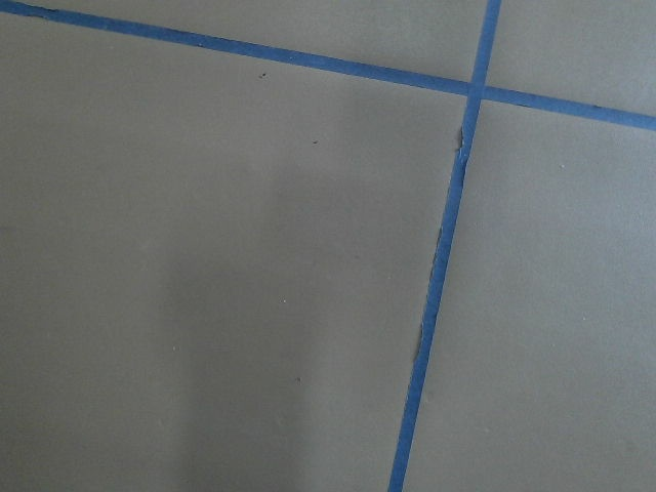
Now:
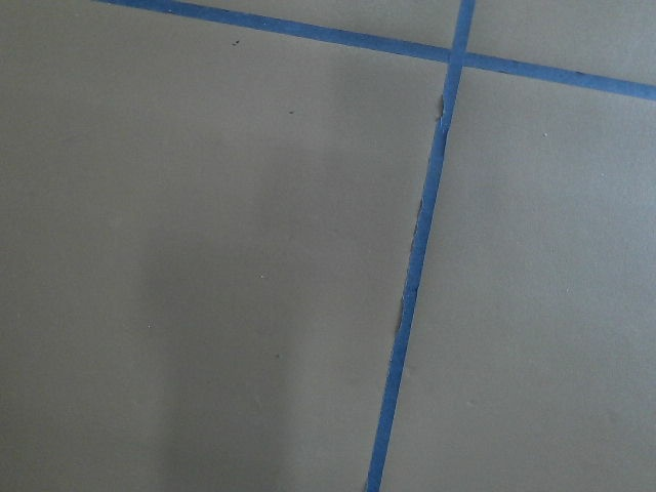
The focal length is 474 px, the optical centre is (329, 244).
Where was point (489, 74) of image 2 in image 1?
[507, 107]
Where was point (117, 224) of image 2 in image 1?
[145, 248]
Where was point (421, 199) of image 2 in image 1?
[440, 227]
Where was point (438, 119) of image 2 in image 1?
[457, 150]
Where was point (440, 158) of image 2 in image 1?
[459, 188]
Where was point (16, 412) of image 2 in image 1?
[43, 430]
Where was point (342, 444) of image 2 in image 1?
[361, 467]
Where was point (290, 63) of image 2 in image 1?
[314, 95]
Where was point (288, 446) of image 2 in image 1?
[307, 468]
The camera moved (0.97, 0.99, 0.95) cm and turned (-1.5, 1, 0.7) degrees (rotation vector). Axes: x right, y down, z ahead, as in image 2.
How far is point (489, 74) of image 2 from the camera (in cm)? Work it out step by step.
Same point in image 1: (507, 107)
Lens distortion: small
Corrected for the turn = (507, 107) rotated by (1.5, -1, -0.7) degrees = (497, 92)
Disparity in y = 92 − 74 = 18 px
Pixels from centre = 92 − 244 = -152 px
Depth = (focal length × move down − pixels from centre × move ahead) / disparity = (474 × 0.99 − (-152) × 0.95) / 18 = (469.26 − (-144.4)) / 18 = 613.66 / 18 = 34.1 cm
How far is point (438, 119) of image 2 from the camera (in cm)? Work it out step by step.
Same point in image 1: (457, 150)
Lens distortion: small
Corrected for the turn = (457, 150) rotated by (1.5, -1, -0.7) degrees = (448, 136)
Disparity in y = 136 − 119 = 17 px
Pixels from centre = 136 − 244 = -108 px
Depth = (focal length × move down − pixels from centre × move ahead) / disparity = (474 × 0.99 − (-108) × 0.95) / 17 = (469.26 − (-102.6)) / 17 = 571.86 / 17 = 33.6 cm
